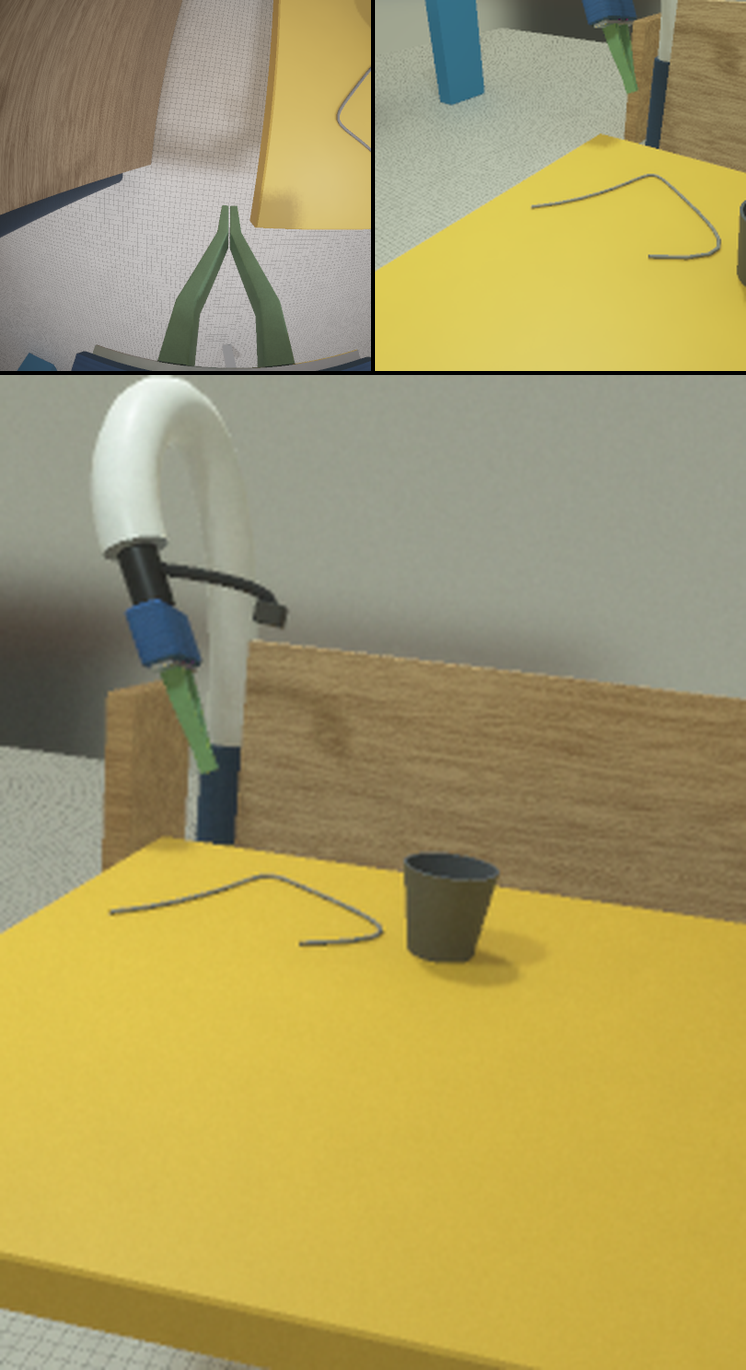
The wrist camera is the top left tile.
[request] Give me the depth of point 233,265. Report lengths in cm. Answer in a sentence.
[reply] The range from the camera to point 233,265 is 117.2 cm.
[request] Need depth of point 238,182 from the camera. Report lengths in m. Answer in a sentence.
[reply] From where the picture was taken, point 238,182 is about 1.093 m away.
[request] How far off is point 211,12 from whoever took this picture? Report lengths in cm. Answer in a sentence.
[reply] Point 211,12 appears at a camera distance of 94.6 cm.
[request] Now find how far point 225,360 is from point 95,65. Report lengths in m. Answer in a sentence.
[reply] The segment joining point 95,65 and point 225,360 has a length of 1.719 m.
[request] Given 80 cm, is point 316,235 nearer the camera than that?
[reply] no
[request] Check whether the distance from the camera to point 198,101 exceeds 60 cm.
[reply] yes
